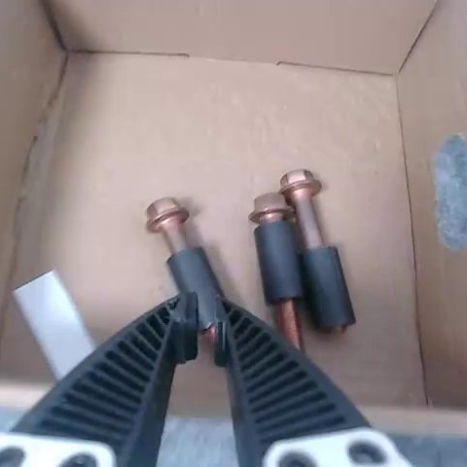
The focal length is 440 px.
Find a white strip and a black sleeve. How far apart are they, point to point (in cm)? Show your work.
White strip: at (54, 322), depth ≈ 18.8 cm
Black sleeve: at (188, 269), depth ≈ 18.5 cm
Difference across the image ≈ 6.1 cm
Depth difference = 18.8 - 18.5 = 0.3 cm
Distance = sqrt(difference across the image^2 + depth difference^2) = sqrt(6.1^2 + 0.3^2) = 6.1 cm
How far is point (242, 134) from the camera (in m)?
0.228
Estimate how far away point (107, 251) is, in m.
0.201
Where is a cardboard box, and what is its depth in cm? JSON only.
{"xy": [234, 108], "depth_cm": 23.3}
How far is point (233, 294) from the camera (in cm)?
19.8
